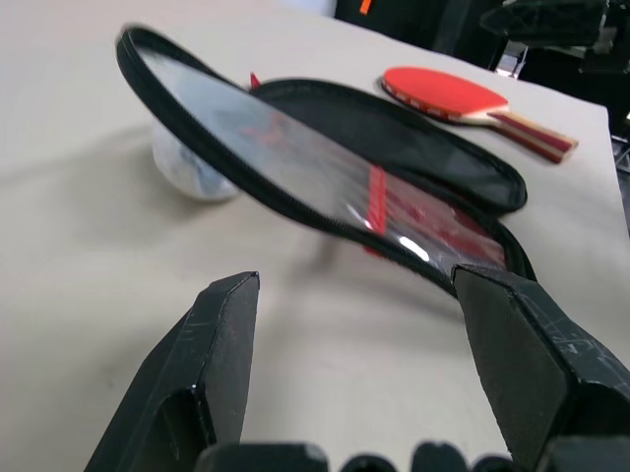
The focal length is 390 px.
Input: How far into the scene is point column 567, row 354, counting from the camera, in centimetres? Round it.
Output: It's roughly 6 centimetres from the lens.
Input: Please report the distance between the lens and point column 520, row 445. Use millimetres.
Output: It's about 72 millimetres away.
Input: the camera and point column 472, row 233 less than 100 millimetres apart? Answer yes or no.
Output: no
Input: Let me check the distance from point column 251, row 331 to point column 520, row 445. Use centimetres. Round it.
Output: Just about 6 centimetres.
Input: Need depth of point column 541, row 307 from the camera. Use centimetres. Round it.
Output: 7 centimetres.
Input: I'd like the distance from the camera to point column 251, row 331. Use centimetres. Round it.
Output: About 9 centimetres from the camera.
